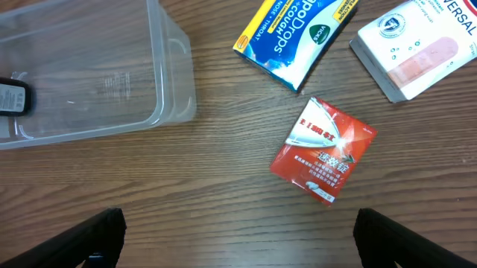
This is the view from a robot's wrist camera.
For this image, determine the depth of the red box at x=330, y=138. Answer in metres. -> The camera is 0.233 metres from the red box at x=330, y=138.
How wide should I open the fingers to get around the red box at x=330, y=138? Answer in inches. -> Approximately 2.7 inches.
